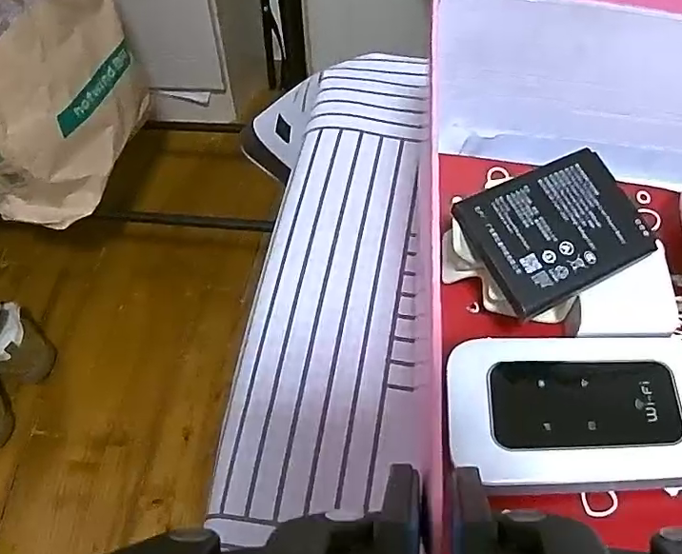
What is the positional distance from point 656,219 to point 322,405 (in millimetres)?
168

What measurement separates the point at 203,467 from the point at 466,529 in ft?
2.97

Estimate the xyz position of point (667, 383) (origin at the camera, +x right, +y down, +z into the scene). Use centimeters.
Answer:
(11.7, 3.8, 23.4)

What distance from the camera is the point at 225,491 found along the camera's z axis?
24.6 cm

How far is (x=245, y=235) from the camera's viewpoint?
1191 millimetres

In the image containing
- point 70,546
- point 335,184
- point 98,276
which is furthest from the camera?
point 98,276

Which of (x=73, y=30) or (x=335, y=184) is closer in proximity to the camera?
(x=335, y=184)

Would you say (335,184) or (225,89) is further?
(225,89)

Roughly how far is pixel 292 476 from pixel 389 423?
0.130ft

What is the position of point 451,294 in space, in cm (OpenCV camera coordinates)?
(4.3, 0.7, 27.3)

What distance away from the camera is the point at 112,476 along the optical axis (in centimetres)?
95.1

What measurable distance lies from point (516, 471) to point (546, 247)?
81 mm

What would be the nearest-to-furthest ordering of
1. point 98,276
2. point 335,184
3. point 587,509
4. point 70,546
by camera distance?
point 587,509
point 335,184
point 70,546
point 98,276

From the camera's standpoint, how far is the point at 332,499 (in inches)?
9.30

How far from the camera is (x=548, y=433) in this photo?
0.744ft

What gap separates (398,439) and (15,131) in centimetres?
82.1

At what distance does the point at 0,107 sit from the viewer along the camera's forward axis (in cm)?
84.6

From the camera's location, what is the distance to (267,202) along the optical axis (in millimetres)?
1226

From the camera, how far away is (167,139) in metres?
1.34

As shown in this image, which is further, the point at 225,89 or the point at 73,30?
the point at 225,89

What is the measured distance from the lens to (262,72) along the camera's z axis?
139.4cm

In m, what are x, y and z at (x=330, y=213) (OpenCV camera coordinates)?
(-0.005, -0.028, 0.315)

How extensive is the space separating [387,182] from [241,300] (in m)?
0.81
